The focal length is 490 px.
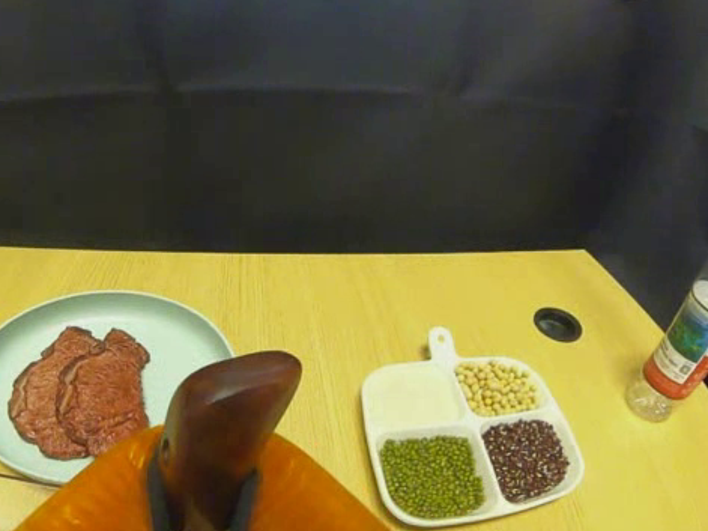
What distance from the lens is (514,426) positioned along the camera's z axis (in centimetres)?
33.1

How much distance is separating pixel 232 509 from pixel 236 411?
3.6cm

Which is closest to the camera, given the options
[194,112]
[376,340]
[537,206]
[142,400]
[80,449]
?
[80,449]

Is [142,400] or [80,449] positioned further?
[142,400]

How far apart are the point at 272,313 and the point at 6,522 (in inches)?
11.44

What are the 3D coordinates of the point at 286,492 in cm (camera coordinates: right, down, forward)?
(-1.2, 6.3, 10.7)

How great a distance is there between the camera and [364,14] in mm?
461

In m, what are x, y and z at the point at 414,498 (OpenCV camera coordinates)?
(0.051, 0.166, 0.277)

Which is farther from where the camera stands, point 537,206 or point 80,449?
point 537,206

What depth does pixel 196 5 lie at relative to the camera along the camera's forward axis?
0.41 meters

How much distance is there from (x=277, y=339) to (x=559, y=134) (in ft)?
1.58

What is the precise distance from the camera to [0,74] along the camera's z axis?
380 mm

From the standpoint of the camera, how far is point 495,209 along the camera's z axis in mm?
632

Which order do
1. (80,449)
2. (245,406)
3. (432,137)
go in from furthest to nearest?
(432,137), (80,449), (245,406)

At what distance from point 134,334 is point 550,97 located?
22.71 inches

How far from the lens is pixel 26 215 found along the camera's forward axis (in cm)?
47.7

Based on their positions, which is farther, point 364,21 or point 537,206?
point 537,206

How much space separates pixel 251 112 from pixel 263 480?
18.17 inches

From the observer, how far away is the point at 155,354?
1.128 feet

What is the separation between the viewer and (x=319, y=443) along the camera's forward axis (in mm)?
311

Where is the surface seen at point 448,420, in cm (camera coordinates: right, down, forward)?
(7.6, 12.5, 33.3)

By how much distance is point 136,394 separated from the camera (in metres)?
0.30

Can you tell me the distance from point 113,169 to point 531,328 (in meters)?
0.49
